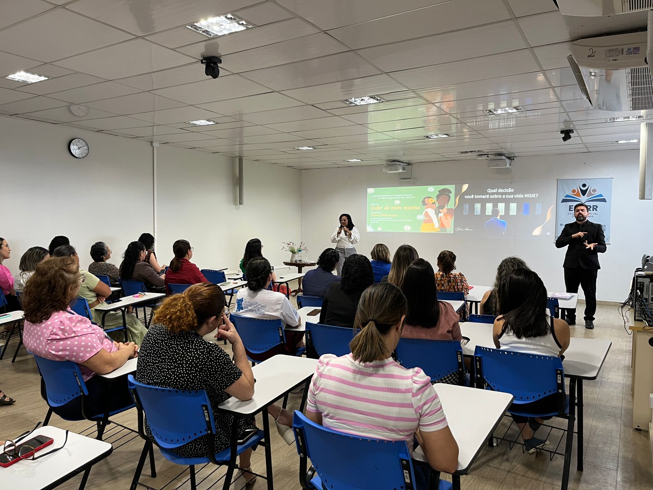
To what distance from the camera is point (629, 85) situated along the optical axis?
3.13m

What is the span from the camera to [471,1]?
8.27 feet

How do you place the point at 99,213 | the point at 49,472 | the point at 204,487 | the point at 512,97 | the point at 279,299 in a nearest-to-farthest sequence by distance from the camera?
the point at 49,472 < the point at 204,487 < the point at 279,299 < the point at 512,97 < the point at 99,213

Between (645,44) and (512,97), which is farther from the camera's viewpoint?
(512,97)

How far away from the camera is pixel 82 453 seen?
4.94 ft

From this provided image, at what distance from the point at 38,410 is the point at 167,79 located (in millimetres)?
2970

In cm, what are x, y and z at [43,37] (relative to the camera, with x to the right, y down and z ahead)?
(-196, -144, 310)

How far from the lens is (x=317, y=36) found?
305 cm

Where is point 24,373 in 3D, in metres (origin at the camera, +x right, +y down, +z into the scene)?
(-2.99, 1.27, 4.42)

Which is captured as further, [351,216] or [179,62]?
[351,216]

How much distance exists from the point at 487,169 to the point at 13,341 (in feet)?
28.2

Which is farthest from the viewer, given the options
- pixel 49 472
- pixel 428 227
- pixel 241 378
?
pixel 428 227

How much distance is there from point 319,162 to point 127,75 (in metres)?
6.36

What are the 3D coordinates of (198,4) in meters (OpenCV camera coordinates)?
(-0.74, -1.39, 2.60)

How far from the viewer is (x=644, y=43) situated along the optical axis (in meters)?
2.69

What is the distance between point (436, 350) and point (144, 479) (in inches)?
73.6

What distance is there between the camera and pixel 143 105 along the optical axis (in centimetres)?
499

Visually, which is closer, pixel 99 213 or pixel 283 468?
pixel 283 468

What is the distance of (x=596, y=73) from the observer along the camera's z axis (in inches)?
119

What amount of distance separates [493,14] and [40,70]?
11.8 ft

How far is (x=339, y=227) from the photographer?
8.88 meters

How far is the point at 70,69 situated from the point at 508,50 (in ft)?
11.6

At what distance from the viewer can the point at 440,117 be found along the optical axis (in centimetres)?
549
